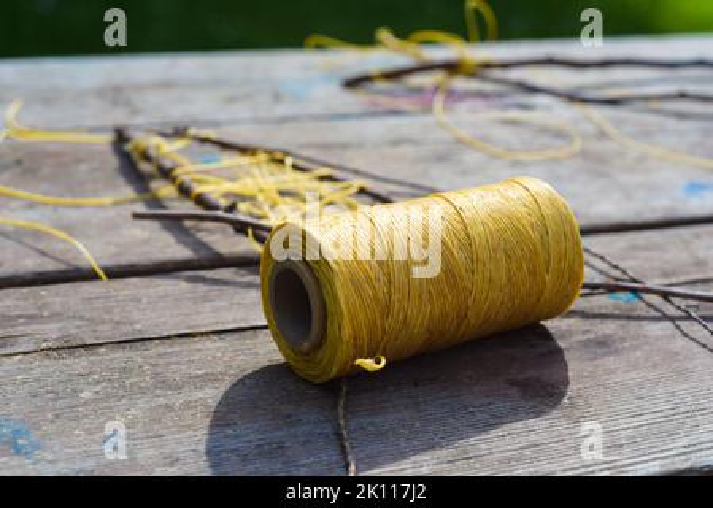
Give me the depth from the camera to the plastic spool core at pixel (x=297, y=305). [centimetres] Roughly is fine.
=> approximately 44 cm
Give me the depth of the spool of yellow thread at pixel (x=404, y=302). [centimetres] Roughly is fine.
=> approximately 42 cm
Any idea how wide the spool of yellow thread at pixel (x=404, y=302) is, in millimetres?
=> approximately 44 mm
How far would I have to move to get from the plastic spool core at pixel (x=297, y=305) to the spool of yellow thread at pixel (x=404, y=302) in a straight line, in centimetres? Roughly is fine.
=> approximately 4 cm
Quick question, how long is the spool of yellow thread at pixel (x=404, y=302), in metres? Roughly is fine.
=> approximately 0.09 m
